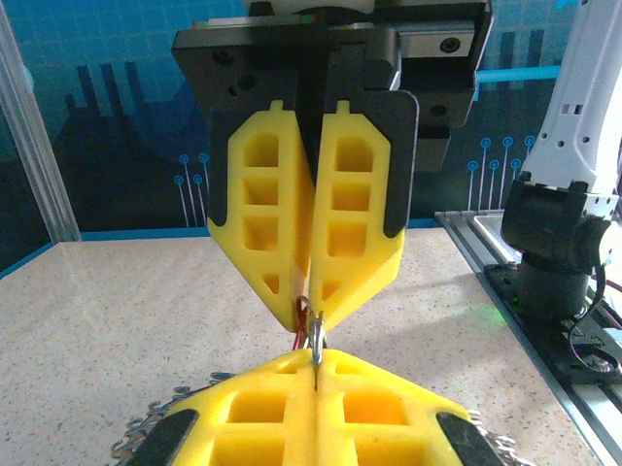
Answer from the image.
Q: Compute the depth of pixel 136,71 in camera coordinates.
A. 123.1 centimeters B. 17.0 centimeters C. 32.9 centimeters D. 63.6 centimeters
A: D.
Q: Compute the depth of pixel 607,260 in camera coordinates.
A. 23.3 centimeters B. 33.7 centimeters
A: B.
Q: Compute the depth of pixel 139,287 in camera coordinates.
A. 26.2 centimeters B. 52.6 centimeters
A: B.
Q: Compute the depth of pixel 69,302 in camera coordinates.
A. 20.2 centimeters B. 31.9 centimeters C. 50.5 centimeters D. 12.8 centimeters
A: C.
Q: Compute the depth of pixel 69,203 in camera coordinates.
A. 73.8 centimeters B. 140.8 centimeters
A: A.
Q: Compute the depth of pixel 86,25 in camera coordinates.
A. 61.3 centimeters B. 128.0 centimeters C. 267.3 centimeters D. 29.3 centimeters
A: A.
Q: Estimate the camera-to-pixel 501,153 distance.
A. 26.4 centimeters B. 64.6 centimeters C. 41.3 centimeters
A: B.
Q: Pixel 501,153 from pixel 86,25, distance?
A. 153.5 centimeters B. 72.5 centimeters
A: B.
